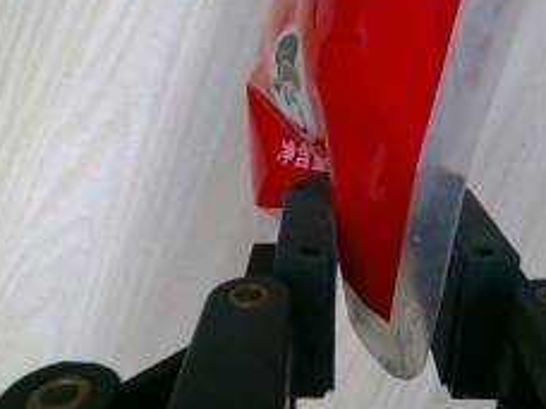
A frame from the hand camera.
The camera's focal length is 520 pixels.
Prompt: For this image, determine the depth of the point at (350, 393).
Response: 10.0 inches or so.

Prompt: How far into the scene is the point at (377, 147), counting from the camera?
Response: It's 3.0 inches away.

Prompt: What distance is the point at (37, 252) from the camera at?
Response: That's 10.7 inches.

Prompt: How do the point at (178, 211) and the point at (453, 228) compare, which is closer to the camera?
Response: It's the point at (453, 228).

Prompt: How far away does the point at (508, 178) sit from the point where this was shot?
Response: Roughly 9.8 inches from the viewpoint.

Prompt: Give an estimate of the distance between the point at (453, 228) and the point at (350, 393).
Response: That's roughly 7.8 inches.

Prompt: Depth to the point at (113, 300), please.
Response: About 10.5 inches from the camera.

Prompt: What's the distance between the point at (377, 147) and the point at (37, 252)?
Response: Close to 9.3 inches.

